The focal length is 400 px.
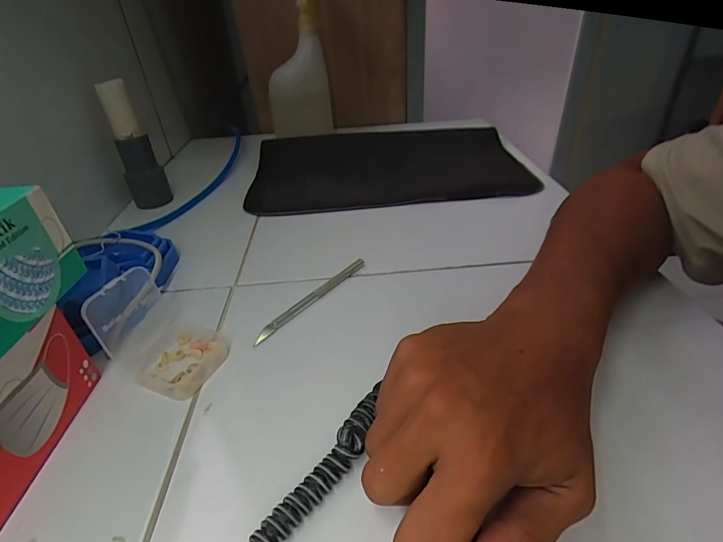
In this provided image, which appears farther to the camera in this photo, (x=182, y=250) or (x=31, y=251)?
(x=182, y=250)

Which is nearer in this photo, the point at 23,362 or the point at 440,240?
the point at 23,362

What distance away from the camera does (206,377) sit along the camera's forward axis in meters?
0.300

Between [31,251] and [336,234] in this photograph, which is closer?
[31,251]

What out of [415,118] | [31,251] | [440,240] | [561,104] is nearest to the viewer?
[31,251]

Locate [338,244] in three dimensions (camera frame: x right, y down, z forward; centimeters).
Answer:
(-3.2, -3.8, 56.5)

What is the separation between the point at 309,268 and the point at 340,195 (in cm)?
11.5

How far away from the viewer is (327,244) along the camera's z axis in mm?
560

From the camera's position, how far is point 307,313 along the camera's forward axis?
1.159 ft

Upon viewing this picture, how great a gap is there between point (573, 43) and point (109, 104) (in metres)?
1.934

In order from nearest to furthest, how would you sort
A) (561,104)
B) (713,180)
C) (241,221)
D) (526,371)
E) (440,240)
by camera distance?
(526,371), (713,180), (241,221), (440,240), (561,104)

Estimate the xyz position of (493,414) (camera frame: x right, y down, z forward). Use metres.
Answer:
(0.059, 0.064, 0.180)

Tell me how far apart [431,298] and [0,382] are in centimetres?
31.1

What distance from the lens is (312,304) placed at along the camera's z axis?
360mm

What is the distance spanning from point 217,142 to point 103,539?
0.689 meters

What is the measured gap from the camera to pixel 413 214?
1.725 feet

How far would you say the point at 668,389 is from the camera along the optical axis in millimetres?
272

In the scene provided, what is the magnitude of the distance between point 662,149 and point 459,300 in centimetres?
20.7

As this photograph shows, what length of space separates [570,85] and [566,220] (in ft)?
6.164

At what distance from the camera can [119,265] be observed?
0.361m

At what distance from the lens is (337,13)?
525mm

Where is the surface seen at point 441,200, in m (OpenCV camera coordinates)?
(0.102, -0.089, 0.511)

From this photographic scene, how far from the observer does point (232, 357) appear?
312 mm
